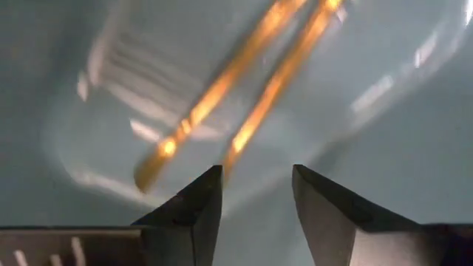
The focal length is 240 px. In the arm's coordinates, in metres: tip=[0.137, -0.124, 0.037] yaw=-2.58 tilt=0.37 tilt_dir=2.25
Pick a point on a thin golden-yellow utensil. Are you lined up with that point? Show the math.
Thin golden-yellow utensil: at (281, 11)
Going straight down, the gripper lands at: (250, 106)
Offset right in the image ≈ 0.014 m
Offset up in the image ≈ 0.055 m
Image right, in the arm's axes = (cos(yaw), sin(yaw)) = (cos(-2.58), sin(-2.58)) = (-0.846, -0.533)
Image up, in the arm's axes = (-sin(yaw), cos(yaw)) = (0.533, -0.846)
Move = offset right · image right + offset up · image up = 0.014 · (-0.846, -0.533) + 0.055 · (0.533, -0.846) = (0.017, -0.054) m
Target = tip + move = (0.137, -0.124) + (0.017, -0.054) = (0.154, -0.178) m
Distance to move = √(0.017² + (-0.054)²) = 0.057 m
Lined up (within 0.02 m)? 0.057 ≥ 0.02, so no
